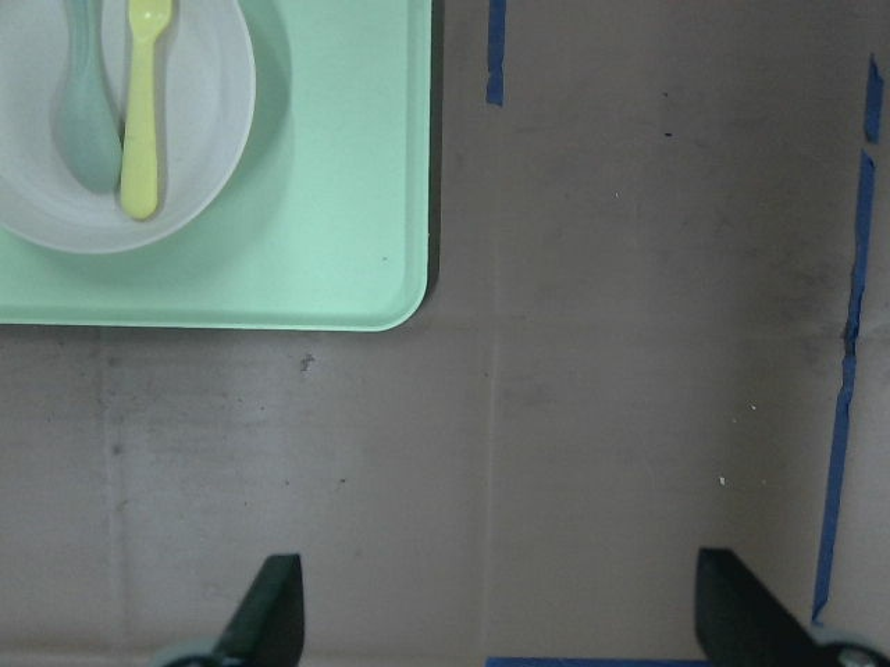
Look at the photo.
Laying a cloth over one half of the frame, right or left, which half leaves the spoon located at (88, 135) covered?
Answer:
Left
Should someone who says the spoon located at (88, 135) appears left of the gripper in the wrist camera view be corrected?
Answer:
No
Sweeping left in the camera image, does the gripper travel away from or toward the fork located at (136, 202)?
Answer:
Toward
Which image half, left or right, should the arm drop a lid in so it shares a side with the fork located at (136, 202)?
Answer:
Left
